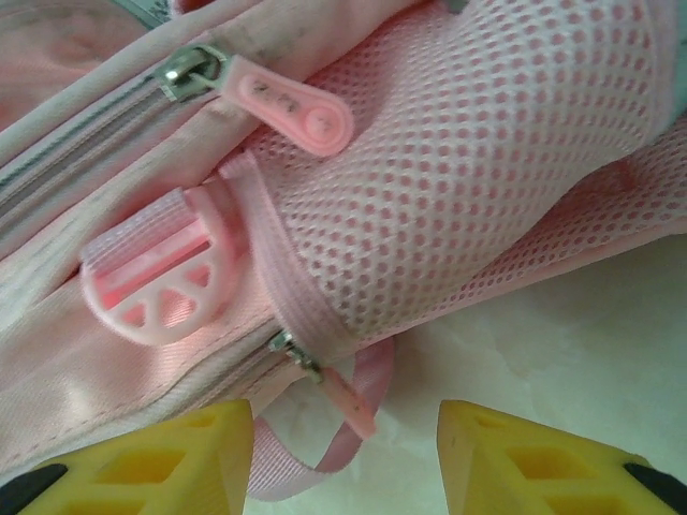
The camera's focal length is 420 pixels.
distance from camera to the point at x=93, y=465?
I'd estimate 0.063 m.
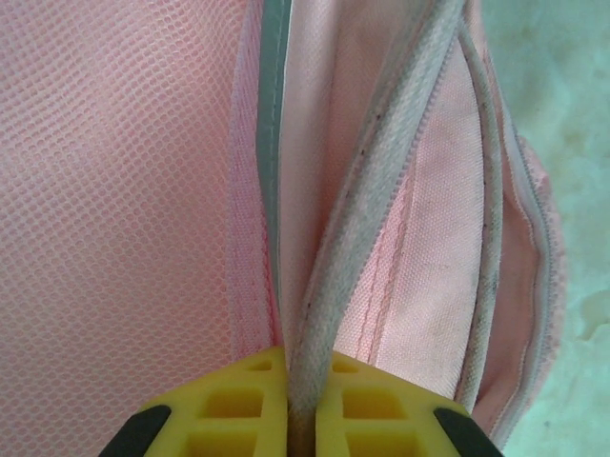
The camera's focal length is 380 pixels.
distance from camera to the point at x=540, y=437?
I'd estimate 0.241 m.
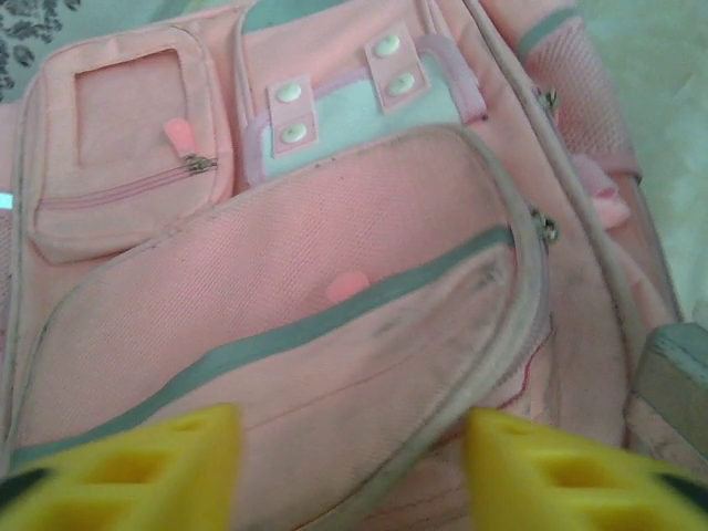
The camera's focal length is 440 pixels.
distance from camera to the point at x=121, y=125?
I'd estimate 0.266 m.
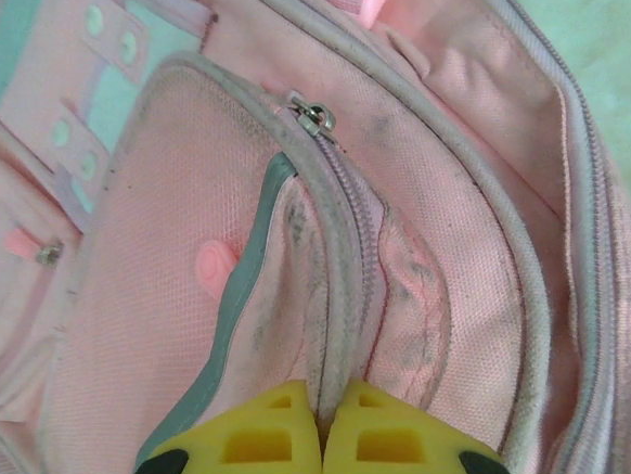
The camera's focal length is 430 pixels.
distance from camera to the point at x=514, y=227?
I'd estimate 0.108 m.
